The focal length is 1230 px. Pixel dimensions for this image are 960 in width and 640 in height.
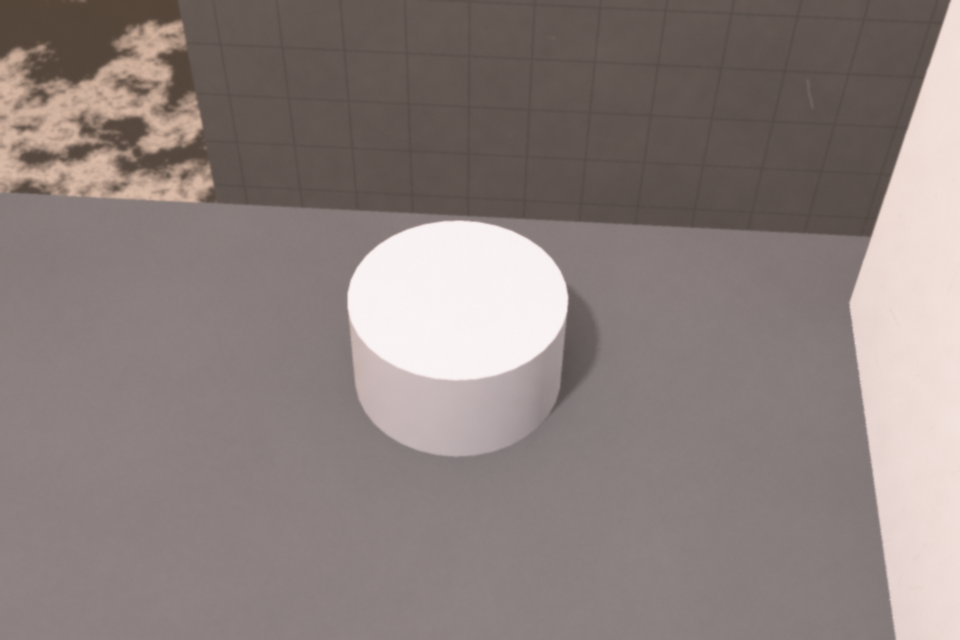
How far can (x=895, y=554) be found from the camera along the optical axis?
199 mm

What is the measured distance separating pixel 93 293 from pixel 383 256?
63 millimetres

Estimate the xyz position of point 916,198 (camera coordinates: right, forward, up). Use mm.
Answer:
(72, 204, 20)

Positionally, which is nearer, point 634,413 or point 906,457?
point 906,457

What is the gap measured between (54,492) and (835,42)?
0.519 metres

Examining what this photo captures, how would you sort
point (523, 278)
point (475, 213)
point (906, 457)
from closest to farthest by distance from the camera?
point (906, 457) < point (523, 278) < point (475, 213)

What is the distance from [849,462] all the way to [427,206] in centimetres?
52.9

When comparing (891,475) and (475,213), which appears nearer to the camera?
(891,475)

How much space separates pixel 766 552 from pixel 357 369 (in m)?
0.077

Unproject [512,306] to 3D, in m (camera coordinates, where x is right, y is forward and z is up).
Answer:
(0.006, 0.214, 0.002)

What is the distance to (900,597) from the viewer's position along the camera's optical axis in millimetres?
195

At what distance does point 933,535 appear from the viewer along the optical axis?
0.181m

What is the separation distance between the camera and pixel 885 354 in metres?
0.215

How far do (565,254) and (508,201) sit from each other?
0.473 meters

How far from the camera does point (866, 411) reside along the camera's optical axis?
225 millimetres

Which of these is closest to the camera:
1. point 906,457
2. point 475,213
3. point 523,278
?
point 906,457

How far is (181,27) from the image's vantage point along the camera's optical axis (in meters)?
1.380

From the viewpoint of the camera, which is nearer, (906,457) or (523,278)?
(906,457)

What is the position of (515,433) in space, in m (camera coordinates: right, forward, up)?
(0.006, 0.218, -0.020)

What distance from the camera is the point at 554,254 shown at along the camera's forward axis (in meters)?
0.253

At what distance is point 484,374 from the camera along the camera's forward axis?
8.01 inches

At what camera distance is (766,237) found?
25.7cm

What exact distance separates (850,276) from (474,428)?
89 millimetres
